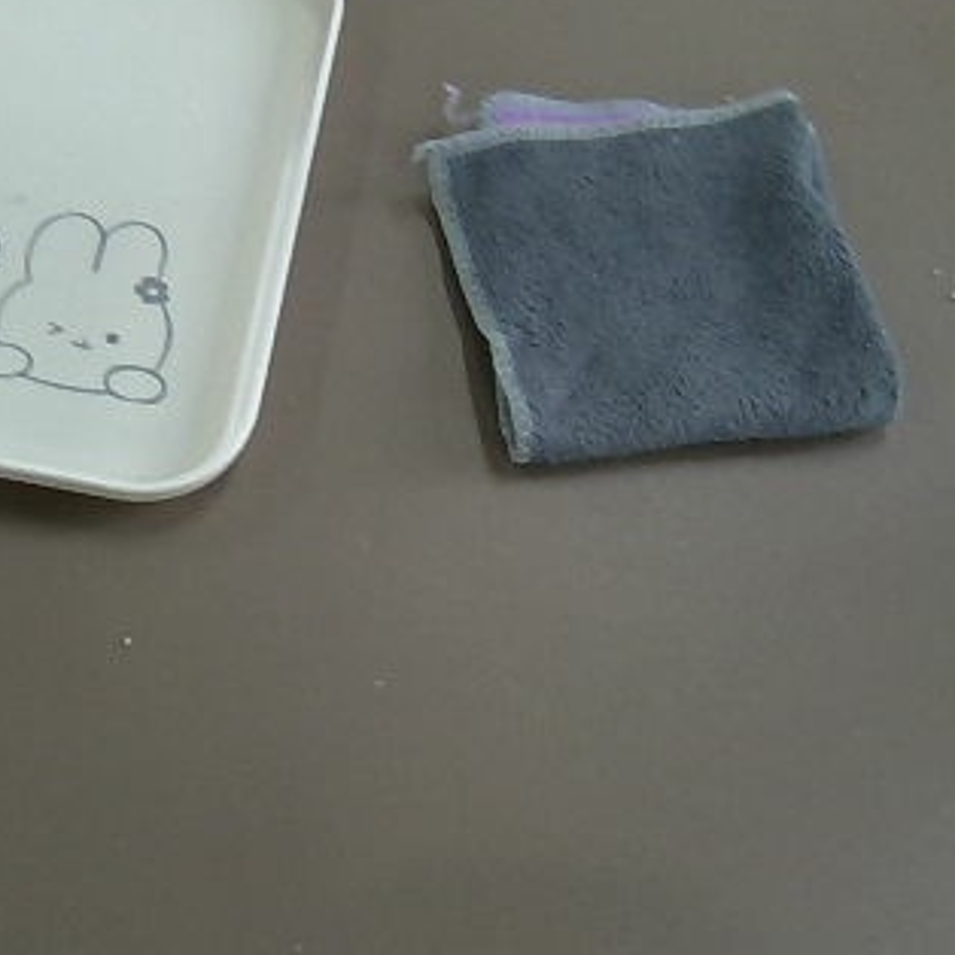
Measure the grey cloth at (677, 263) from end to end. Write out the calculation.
True span ≈ 12.7 cm
Edges: (465, 285), (846, 246)
Span in the image = √((846 − 465)² + (285 − 246)²) = 383 px
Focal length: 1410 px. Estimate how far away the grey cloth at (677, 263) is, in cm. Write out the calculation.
Depth = focal length × true span ÷ span in the image = 1410 × 12.7 ÷ 383 = 46.8 cm
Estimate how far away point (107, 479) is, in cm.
42.5
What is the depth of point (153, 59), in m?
0.499
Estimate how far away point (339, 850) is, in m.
0.392
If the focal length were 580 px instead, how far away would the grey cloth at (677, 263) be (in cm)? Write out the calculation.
Depth = focal length × true span ÷ span in the image = 580 × 12.7 ÷ 383 = 19.2 cm
